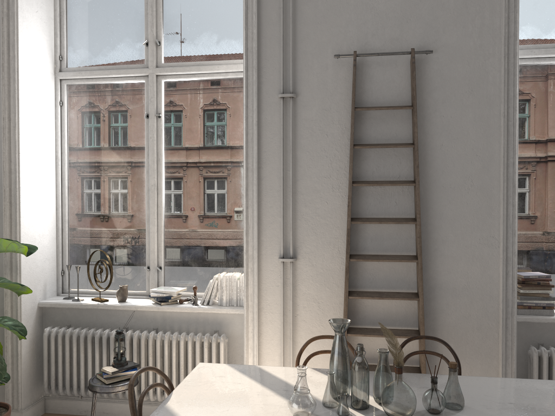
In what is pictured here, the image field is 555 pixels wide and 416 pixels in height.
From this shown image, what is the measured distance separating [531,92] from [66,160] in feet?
12.6

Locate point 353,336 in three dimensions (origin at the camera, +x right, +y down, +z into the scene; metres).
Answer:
(0.52, 0.85, 3.28)

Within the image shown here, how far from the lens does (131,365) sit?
11.3 ft

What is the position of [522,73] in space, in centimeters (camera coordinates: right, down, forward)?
(187, -105, 366)

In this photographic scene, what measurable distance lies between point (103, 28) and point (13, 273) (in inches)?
85.7

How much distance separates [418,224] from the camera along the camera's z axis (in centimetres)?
320

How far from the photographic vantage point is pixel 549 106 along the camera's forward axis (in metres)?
3.64

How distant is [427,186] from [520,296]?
3.54ft

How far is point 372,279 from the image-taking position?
11.0ft

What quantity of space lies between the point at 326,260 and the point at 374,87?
125 centimetres

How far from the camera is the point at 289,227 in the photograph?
3.44 meters

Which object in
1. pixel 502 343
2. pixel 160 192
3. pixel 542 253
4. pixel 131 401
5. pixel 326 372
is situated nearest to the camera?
pixel 131 401

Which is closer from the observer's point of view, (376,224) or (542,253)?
(376,224)

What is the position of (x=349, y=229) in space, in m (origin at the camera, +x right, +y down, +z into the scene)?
(0.49, 0.12, 3.27)

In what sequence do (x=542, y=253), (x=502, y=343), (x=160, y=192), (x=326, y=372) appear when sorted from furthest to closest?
(x=160, y=192) → (x=542, y=253) → (x=502, y=343) → (x=326, y=372)

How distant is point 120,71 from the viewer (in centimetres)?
409

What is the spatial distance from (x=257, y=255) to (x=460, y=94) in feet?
5.85

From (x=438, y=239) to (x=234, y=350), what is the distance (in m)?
1.77

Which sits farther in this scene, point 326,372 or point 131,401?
point 326,372

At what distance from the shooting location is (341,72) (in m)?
3.36

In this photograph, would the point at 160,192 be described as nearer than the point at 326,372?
No

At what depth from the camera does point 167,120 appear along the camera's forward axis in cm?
409

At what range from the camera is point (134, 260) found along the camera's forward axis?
416cm
